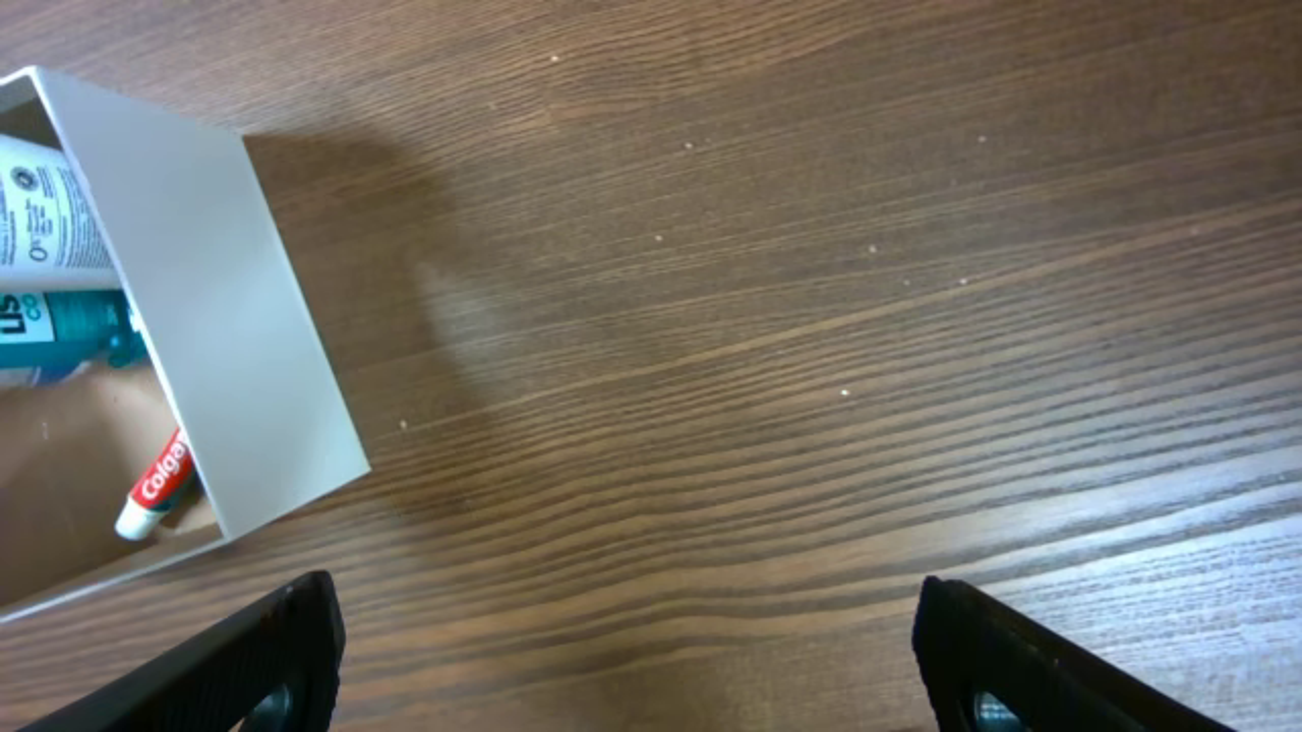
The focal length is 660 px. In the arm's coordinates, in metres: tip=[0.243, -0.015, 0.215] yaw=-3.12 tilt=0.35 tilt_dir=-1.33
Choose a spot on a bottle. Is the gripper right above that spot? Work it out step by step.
Bottle: at (51, 242)
Where the gripper would land: (684, 395)
Error right in the image ≈ -0.226 m
Error up in the image ≈ 0.065 m
Image right, in the arm's axes = (cos(yaw), sin(yaw)) = (cos(-3.12), sin(-3.12)) = (-1.000, -0.022)
Image up, in the arm's axes = (-sin(yaw), cos(yaw)) = (0.022, -1.000)
Move = error right * image right + error up * image up = -0.226 * (-1.000, -0.022) + 0.065 * (0.022, -1.000) = (0.227, -0.060) m
New position = tip + move = (0.243, -0.015) + (0.227, -0.060) = (0.470, -0.075) m
Distance to move = sqrt(0.227^2 + (-0.060)^2) = 0.235 m
Lined up (within 0.02 m)? 0.235 >= 0.02, so no
